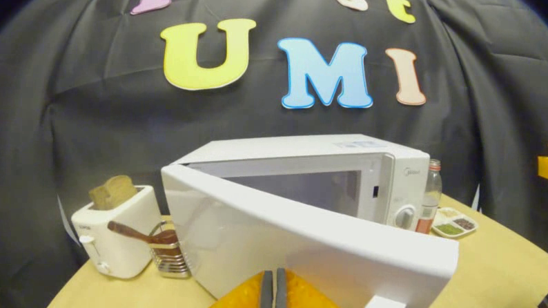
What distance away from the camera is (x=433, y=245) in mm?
89

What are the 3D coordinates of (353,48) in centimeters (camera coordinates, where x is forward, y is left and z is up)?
(78.3, -32.6, 50.9)

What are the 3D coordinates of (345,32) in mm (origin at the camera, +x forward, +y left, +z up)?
(770, -296, 598)

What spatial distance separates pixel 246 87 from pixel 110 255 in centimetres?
71.8

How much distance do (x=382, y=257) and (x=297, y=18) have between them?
37.54 inches

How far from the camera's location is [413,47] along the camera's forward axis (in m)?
0.801

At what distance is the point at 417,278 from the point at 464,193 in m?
1.292

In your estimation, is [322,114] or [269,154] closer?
[269,154]

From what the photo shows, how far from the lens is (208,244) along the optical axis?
0.239 m

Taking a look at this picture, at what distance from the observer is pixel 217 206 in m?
0.198

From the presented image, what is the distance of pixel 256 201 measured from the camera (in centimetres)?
17.6

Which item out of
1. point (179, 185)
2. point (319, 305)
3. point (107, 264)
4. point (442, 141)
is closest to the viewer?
point (319, 305)

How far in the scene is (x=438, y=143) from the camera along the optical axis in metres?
0.844

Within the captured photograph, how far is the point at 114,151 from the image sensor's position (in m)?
0.644

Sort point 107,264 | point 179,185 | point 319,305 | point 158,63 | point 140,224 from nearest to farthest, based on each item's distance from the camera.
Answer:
point 319,305
point 179,185
point 107,264
point 140,224
point 158,63

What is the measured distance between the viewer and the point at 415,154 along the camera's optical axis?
0.325 metres

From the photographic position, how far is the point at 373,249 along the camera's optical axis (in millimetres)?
99

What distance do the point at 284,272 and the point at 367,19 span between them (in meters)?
1.089

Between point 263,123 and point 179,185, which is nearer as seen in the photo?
point 179,185

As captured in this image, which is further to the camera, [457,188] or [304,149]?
[457,188]

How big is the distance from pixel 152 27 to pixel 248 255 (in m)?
0.951

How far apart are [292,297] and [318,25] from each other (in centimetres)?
97.6

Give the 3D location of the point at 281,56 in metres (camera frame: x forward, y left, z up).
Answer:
(0.773, -0.029, 0.429)
